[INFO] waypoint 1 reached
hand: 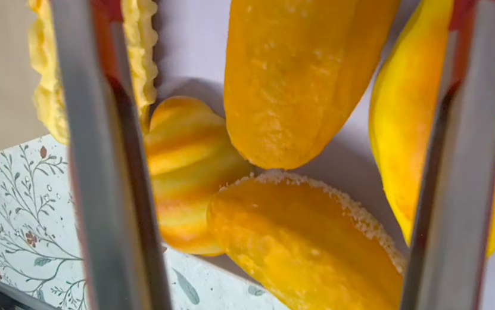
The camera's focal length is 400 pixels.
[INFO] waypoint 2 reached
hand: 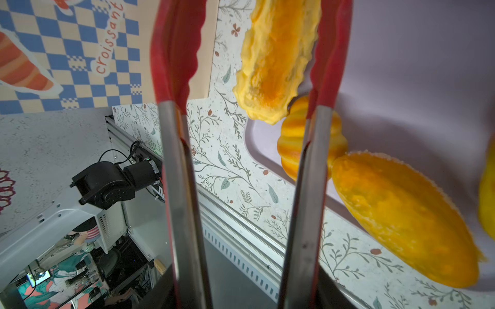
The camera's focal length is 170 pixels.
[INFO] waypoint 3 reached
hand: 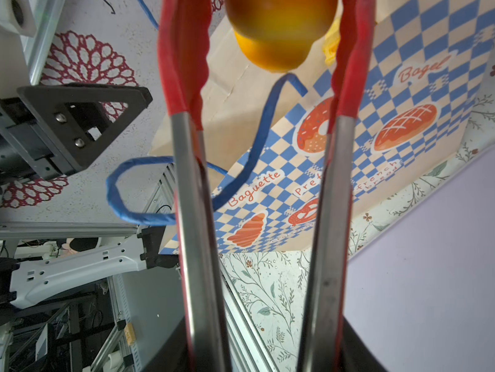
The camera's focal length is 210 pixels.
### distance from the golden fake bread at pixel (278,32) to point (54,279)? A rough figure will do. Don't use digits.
Fifty-one centimetres

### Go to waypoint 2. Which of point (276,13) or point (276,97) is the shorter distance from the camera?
Point (276,13)

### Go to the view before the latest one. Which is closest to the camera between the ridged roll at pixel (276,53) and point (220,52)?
The ridged roll at pixel (276,53)

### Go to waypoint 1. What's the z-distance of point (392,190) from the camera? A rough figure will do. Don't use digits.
Sixteen centimetres

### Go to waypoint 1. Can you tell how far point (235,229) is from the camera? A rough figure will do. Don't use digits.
Nineteen centimetres

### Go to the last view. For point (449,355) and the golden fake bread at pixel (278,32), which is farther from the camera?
Point (449,355)

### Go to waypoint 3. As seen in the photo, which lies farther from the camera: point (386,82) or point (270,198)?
Point (270,198)

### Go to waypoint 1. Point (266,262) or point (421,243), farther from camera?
Point (266,262)

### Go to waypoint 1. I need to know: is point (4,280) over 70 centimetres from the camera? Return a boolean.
False

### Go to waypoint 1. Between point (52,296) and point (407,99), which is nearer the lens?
Point (407,99)

